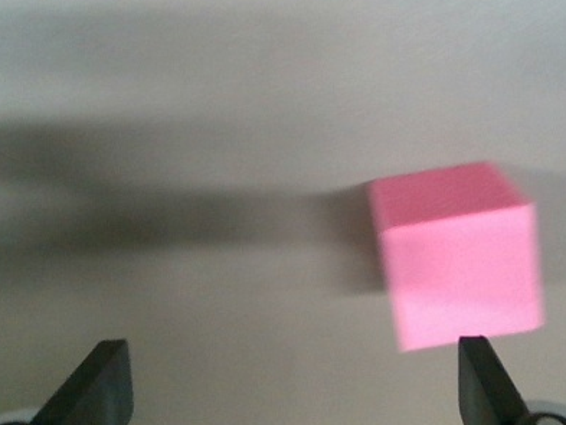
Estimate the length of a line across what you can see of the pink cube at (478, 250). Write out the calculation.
Real size ~ 6.3 cm
Edges: (384, 266), (536, 241)
Size in the image = sqrt((536 - 384)**2 + (266 - 241)**2) = 154 px
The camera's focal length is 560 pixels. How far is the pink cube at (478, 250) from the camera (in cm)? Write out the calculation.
Distance = focal length * real size / size in the image = 560 * 6.3 / 154 = 22.9 cm
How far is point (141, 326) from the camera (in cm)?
30.2
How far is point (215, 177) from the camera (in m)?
0.278
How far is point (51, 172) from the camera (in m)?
0.276
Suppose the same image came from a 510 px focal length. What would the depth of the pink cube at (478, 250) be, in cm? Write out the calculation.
Distance = focal length * real size / size in the image = 510 * 6.3 / 154 = 20.9 cm
